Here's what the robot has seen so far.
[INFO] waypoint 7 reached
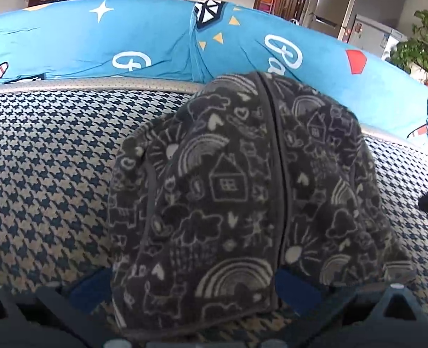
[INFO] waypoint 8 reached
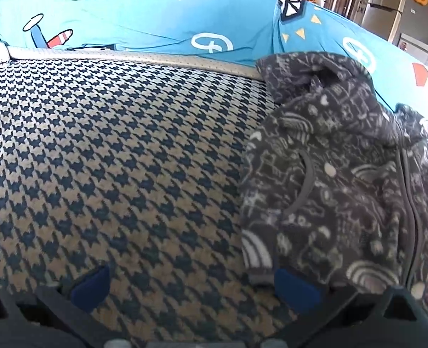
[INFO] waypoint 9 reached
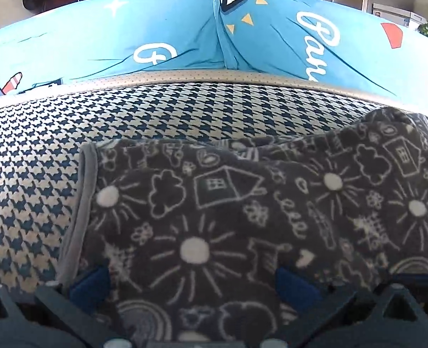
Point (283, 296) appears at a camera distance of 0.118 m.
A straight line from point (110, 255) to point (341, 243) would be 0.144 m long.
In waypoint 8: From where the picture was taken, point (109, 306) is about 0.140 m away.
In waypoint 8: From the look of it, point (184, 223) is 0.204 m from the camera.
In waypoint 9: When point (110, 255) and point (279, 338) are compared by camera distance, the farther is point (110, 255).
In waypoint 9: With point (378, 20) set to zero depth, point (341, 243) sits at -0.224 m.
